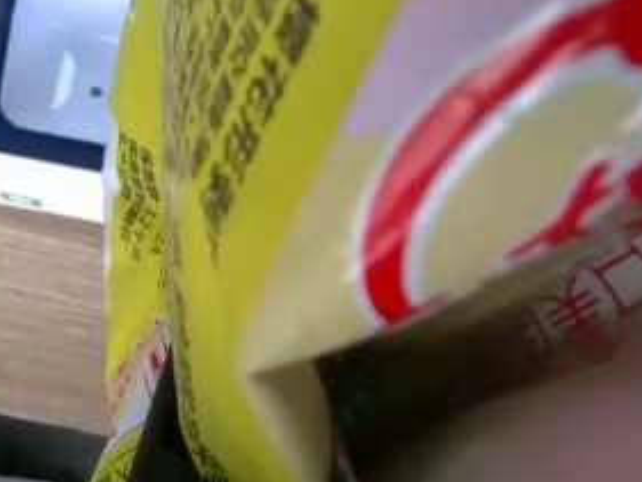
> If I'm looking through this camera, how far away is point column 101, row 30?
About 30.0 centimetres.
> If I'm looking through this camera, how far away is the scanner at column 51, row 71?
About 29.6 centimetres.
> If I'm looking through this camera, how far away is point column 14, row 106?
About 29.4 centimetres.
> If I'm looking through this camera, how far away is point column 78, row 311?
About 34.7 centimetres.
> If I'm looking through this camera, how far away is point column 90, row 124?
About 30.0 centimetres.
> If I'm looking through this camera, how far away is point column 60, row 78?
About 29.7 centimetres.
